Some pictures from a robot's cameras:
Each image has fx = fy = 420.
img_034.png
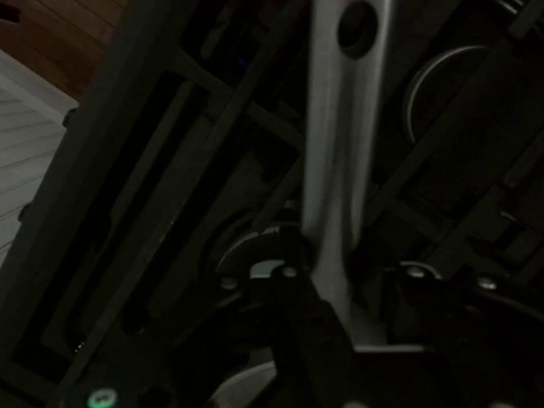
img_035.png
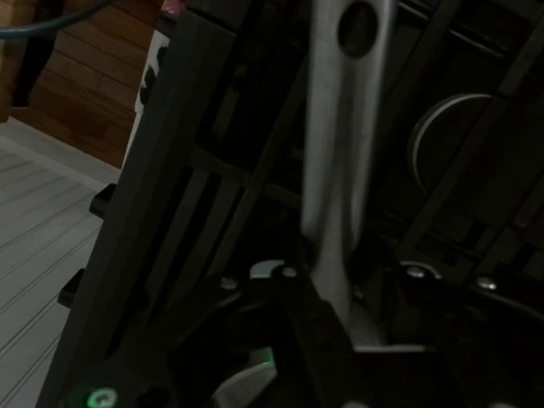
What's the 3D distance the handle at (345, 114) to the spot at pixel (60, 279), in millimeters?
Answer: Taking depth into account, the handle at (345, 114) and the spot at pixel (60, 279) are 668mm apart.
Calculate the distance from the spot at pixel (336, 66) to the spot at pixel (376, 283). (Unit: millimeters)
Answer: The real-world distance between the spot at pixel (336, 66) and the spot at pixel (376, 283) is approximately 74mm.
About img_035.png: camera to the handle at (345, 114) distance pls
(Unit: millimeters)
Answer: The z-distance from the camera to the handle at (345, 114) is 136mm.
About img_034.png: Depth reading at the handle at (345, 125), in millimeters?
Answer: The distance between the lens and the handle at (345, 125) is 140mm.
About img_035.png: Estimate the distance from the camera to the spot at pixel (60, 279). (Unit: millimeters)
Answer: Seen from the camera, the spot at pixel (60, 279) lies at a depth of 670mm.
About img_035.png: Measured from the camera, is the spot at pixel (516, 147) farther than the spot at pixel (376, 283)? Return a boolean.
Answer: true
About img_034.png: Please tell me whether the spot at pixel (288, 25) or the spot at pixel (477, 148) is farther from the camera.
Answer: Given the spot at pixel (288, 25) and the spot at pixel (477, 148), the farther one from the lens is the spot at pixel (477, 148).
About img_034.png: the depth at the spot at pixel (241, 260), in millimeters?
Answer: The spot at pixel (241, 260) lies at roughly 306mm from the camera.
